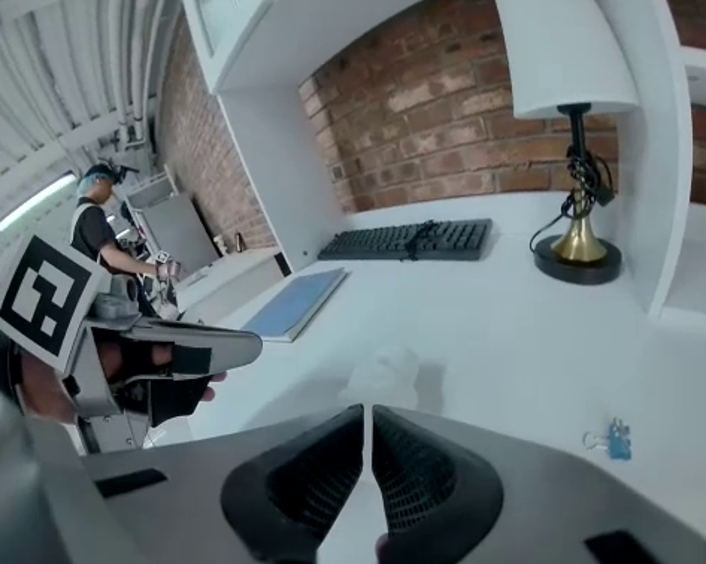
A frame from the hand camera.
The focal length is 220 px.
<question>Report the point-to-point distance between pixel (245, 123) and pixel (573, 229). Answer in cm. Roughly is fine. Don't use digits.</question>
<answer>sixty-nine centimetres</answer>
<question>How far would I have to move to get from pixel (370, 146) to pixel (514, 294) in a straight line in cm? Roughly is fine. Don't use digits.</question>
<answer>fifty-five centimetres</answer>
<question>Which has the lower depth value, pixel (223, 270) or pixel (197, 190)?</question>
<answer>pixel (223, 270)</answer>
<question>Distance between pixel (223, 270) and pixel (197, 190) please
Answer in cm. Roughly is fine. Don't use digits.</question>
<answer>one hundred thirty-one centimetres</answer>
<question>Estimate the extra distance from the camera to pixel (370, 146) compared with pixel (573, 229). Answer in cm. Roughly is fine. Don't use digits.</question>
<answer>thirty-seven centimetres</answer>
<question>Where along the depth axis is pixel (514, 294), counting from the camera in cm? Roughly is fine. Don't use digits.</question>
<answer>twenty-five centimetres</answer>
<question>I want to know how far pixel (245, 123) is from the camera. Answer in cm. Roughly is fine. Don't use digits.</question>
<answer>forty-seven centimetres</answer>
